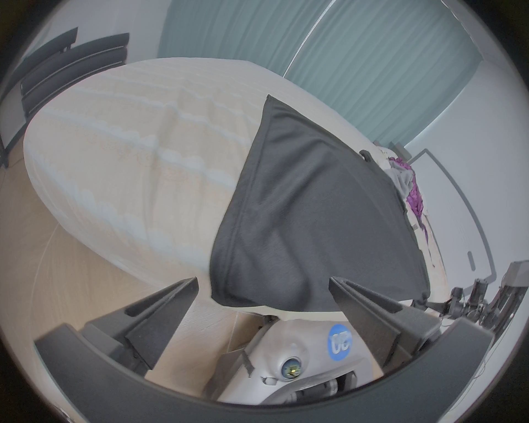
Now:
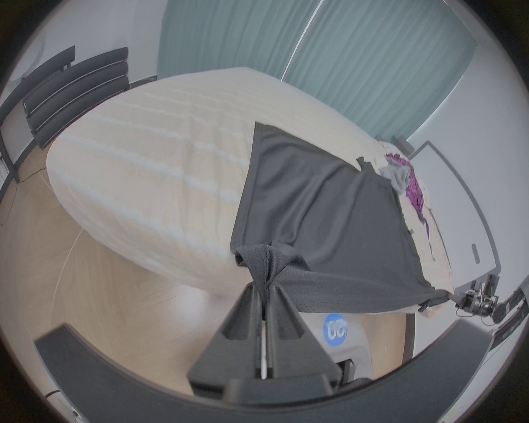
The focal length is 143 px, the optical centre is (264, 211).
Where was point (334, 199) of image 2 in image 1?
[349, 196]
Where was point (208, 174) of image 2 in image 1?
[193, 148]
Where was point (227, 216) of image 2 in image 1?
[214, 207]
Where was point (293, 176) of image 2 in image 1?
[304, 163]
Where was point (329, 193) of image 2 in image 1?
[343, 188]
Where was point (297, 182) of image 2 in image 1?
[309, 171]
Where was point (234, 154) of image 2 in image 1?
[230, 129]
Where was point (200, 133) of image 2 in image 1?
[190, 104]
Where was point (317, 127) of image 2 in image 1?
[322, 120]
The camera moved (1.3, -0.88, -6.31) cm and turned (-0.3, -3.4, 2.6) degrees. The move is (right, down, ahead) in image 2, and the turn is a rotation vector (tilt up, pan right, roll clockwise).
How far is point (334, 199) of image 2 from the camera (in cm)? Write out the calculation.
Match in image 1: (349, 196)
Lens distortion: too large to triangulate
Estimated depth ≈ 27.8 cm
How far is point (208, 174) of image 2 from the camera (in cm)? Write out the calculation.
Match in image 1: (193, 148)
Lens distortion: too large to triangulate
Estimated depth ≈ 20.0 cm
